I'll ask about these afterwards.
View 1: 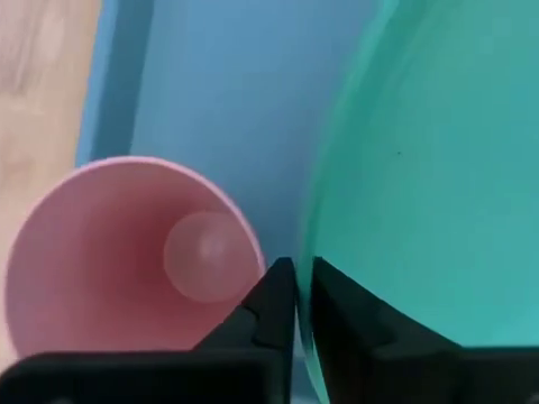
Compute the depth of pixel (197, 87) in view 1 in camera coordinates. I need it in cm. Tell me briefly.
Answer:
Depth: 22.0cm.
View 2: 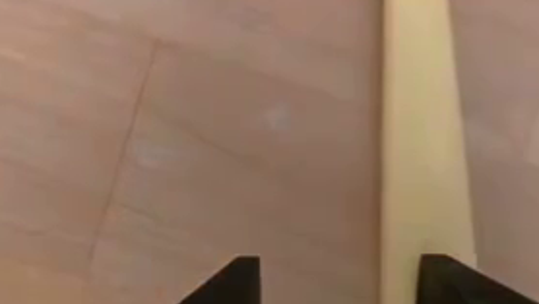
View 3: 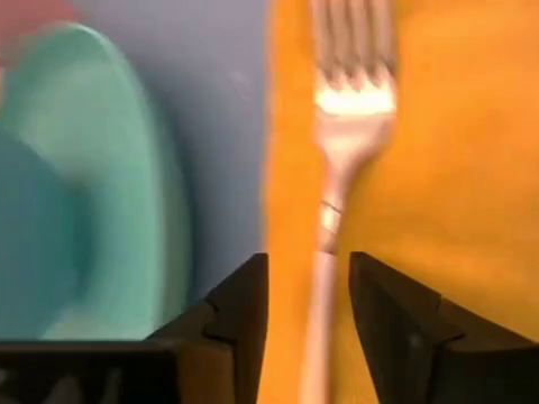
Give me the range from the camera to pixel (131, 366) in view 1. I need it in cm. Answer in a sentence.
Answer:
It's roughly 3.5cm from the lens.
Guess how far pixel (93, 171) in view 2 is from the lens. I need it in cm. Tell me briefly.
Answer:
Roughly 12.8cm from the viewpoint.
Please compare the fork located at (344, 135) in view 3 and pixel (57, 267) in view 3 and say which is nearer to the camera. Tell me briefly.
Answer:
The fork located at (344, 135) in view 3, it seems.
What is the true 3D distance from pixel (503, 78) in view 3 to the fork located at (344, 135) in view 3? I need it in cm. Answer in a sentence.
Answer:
They're about 4.6cm apart.
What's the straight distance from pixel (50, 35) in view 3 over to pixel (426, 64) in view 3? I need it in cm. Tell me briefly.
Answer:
Roughly 20.5cm in a straight line.
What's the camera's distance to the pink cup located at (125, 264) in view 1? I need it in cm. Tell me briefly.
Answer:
Around 15.8cm.
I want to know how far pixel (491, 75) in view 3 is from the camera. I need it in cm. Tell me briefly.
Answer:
Maybe 9.8cm.
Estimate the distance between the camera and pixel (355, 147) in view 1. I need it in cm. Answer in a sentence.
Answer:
The depth is 11.0cm.
